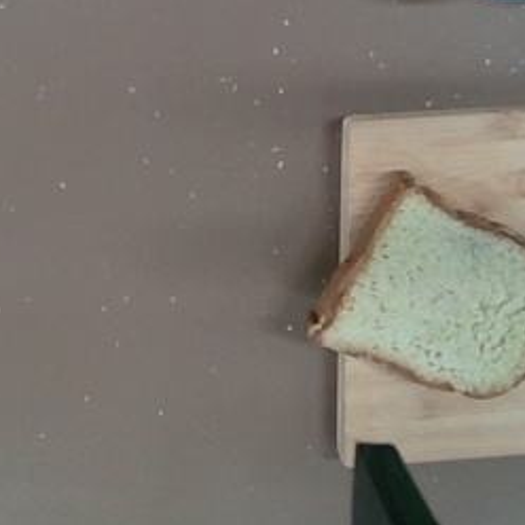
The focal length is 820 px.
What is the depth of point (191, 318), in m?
0.524
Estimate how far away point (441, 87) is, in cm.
48.8
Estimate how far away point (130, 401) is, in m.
0.539
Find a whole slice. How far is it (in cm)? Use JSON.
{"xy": [437, 295], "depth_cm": 49.1}
